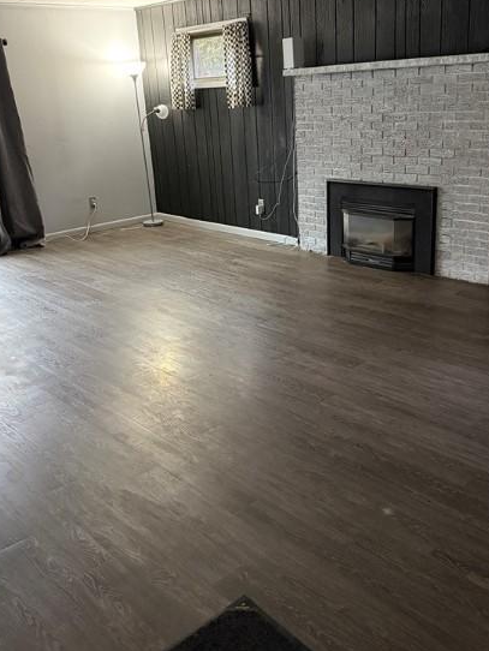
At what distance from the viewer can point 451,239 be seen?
15.9 ft

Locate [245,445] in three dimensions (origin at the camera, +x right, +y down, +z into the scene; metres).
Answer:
(0.01, 0.52, 2.89)

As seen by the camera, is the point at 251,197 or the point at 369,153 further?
the point at 251,197

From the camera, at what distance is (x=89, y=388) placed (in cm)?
354

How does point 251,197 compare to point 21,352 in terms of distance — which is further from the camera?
point 251,197

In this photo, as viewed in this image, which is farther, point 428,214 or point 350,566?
point 428,214

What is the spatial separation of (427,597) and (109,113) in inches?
257

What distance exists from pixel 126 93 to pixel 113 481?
228 inches

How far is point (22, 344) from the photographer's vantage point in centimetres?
423

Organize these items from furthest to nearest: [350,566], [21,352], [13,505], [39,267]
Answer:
[39,267] > [21,352] > [13,505] > [350,566]

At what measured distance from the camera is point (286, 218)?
6.23m

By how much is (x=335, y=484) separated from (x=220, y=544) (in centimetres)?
54

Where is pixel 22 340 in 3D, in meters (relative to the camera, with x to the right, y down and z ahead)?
(-1.45, 0.09, 4.29)

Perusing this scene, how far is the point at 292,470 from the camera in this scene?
268cm

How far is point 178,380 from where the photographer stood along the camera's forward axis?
3549mm

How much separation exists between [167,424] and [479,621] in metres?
1.62

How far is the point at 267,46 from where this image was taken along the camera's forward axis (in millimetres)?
5807

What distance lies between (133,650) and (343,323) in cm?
267

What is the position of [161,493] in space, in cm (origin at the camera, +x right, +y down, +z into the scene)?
(-32, 65, 260)

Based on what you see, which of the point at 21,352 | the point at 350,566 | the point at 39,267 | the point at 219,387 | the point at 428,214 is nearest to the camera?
the point at 350,566

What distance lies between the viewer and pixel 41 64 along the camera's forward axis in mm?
6669

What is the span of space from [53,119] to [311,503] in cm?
576

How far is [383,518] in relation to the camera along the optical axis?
7.79 feet
